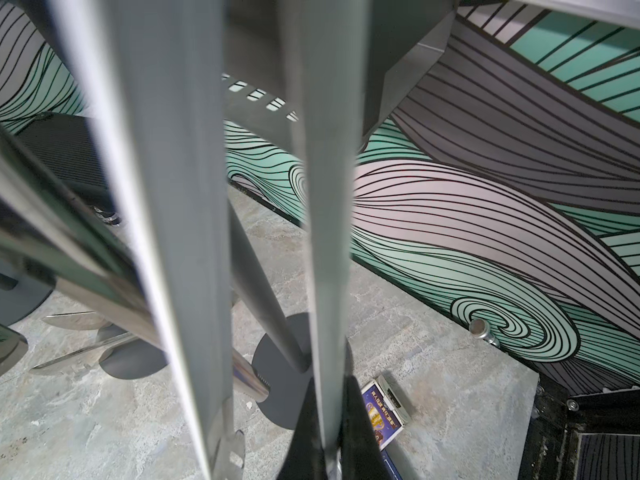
Can you see whether the spot at pixel (606, 317) or the spot at pixel (488, 285) is farther from the camera? Answer in a sentence.
Seen from the camera, of the spot at pixel (606, 317) and the spot at pixel (488, 285) the further one is the spot at pixel (488, 285).
Can you see whether the spot at pixel (60, 393) or the spot at pixel (611, 423) is farther from the camera? Answer in a sentence.
Seen from the camera, of the spot at pixel (60, 393) and the spot at pixel (611, 423) the further one is the spot at pixel (60, 393).
Can you see whether the spot at pixel (576, 206) or the marbled grey tabletop located at (63, 415) is farther from the camera? Answer in a sentence.
Seen from the camera, of the spot at pixel (576, 206) and the marbled grey tabletop located at (63, 415) the further one is the marbled grey tabletop located at (63, 415).
Is the spot at pixel (70, 420) less than 720 millimetres away from where the picture was taken? Yes or no?
Yes
distance from camera to the spot at pixel (465, 275)? Answer in a sentence.
The spot at pixel (465, 275) is at a depth of 351 millimetres.
Based on this photo, what's the distance between the marbled grey tabletop located at (63, 415) and the spot at pixel (606, 317)? Answer in a sentence.
The vector from the marbled grey tabletop located at (63, 415) to the spot at pixel (606, 317) has a length of 646 millimetres.
